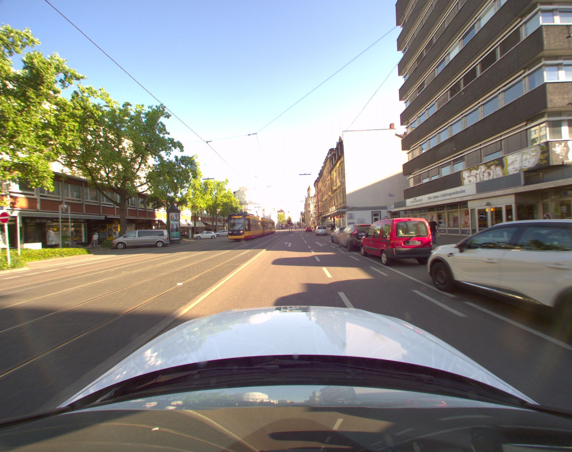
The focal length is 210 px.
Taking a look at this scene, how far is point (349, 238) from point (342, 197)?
2330 cm

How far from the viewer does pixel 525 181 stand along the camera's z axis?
42.2ft

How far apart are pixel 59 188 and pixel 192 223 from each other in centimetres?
3018

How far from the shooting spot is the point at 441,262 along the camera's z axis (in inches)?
197

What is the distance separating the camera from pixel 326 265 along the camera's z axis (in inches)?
358

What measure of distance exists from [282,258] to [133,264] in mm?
8959

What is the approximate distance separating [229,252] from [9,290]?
946 cm

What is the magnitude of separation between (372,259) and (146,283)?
9.25 metres

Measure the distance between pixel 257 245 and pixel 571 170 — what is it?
66.7 feet

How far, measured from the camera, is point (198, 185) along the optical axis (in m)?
45.8

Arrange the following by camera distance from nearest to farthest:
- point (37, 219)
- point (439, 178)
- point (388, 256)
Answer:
1. point (388, 256)
2. point (439, 178)
3. point (37, 219)

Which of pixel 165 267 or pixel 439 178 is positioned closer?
pixel 165 267

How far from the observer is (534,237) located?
351cm

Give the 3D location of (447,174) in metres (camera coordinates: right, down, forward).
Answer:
(14.27, -4.49, 19.36)

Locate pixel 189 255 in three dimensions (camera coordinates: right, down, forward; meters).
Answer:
(-7.37, 2.22, 15.69)

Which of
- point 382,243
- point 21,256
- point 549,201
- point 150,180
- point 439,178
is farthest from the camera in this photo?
point 150,180

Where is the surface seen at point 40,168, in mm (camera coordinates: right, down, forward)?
(-18695, -4167, 16005)

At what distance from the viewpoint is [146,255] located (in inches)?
721

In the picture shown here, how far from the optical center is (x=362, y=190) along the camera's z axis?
32594mm

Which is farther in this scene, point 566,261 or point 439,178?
point 439,178

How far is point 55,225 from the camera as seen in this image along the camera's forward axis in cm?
2377

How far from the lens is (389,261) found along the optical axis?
804 cm

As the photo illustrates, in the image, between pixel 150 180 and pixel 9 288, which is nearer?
pixel 9 288
